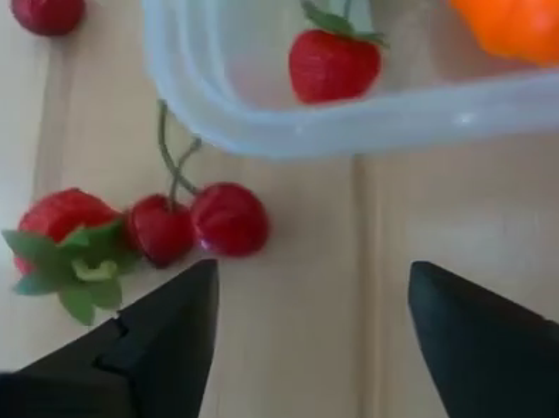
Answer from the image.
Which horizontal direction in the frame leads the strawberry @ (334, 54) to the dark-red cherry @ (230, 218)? Left
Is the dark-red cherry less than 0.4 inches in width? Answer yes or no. No
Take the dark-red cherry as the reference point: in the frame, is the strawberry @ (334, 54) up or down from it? Up
